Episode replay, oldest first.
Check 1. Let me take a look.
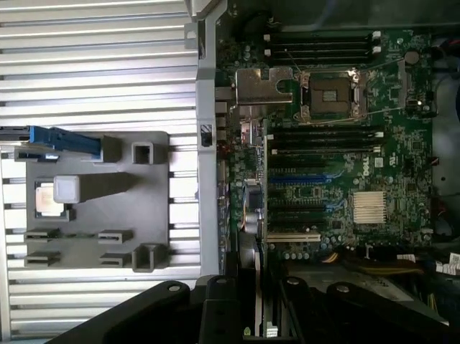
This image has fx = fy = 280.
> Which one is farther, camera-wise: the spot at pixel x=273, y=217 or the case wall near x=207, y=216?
It's the spot at pixel x=273, y=217.
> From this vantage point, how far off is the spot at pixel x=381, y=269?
Looks like 31.7 cm.
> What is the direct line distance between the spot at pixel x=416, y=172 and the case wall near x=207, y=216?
Just about 31.6 cm.
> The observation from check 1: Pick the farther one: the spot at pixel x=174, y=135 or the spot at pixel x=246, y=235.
I'd go with the spot at pixel x=174, y=135.
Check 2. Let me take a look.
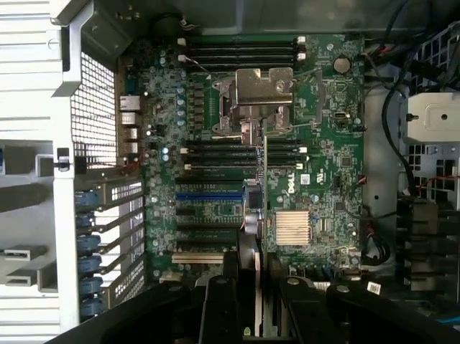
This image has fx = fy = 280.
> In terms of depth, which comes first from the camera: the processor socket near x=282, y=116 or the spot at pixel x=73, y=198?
The spot at pixel x=73, y=198 is in front.
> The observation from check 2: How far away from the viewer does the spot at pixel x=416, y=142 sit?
Estimated at 28.6 cm.
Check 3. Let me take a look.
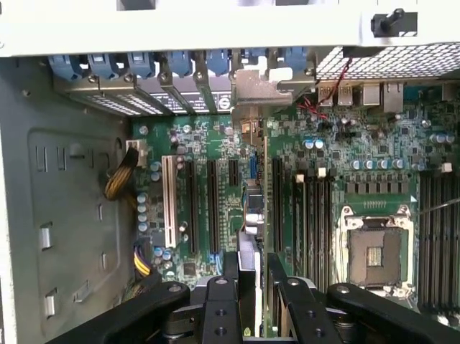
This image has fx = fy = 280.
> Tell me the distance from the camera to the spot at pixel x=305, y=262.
Its depth is about 27.3 cm.
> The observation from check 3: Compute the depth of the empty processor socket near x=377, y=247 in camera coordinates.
The empty processor socket near x=377, y=247 sits about 27.3 cm away.
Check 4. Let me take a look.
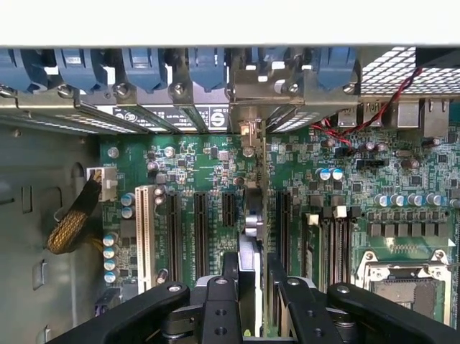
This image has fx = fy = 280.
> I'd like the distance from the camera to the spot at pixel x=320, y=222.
Roughly 20.4 cm from the viewpoint.
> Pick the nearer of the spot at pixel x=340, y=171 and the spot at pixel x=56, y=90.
It looks like the spot at pixel x=56, y=90 is nearer.
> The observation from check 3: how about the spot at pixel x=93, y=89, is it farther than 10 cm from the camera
yep
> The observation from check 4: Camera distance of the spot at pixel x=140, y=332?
Roughly 8.5 cm.
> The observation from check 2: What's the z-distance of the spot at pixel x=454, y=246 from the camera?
Estimated at 28.4 cm.
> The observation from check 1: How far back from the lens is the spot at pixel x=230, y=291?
Close to 9.9 cm.
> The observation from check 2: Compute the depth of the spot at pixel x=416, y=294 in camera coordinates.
It's roughly 30.0 cm from the lens.
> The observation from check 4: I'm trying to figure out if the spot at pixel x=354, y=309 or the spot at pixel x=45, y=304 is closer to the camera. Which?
It's the spot at pixel x=354, y=309.
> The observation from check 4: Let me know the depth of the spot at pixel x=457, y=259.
Roughly 21.9 cm from the viewpoint.
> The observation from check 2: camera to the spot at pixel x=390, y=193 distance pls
Around 37.2 cm.
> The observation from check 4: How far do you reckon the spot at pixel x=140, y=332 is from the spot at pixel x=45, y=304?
Estimated: 10.7 cm.
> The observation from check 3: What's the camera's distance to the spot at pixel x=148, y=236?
About 27.3 cm from the camera.
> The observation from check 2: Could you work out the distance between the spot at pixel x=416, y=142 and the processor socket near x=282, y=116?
14.7 cm or so.
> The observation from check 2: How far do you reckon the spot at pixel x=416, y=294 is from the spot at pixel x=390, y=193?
12.7 cm or so.
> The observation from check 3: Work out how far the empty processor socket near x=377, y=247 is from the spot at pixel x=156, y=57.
I get 25.8 cm.
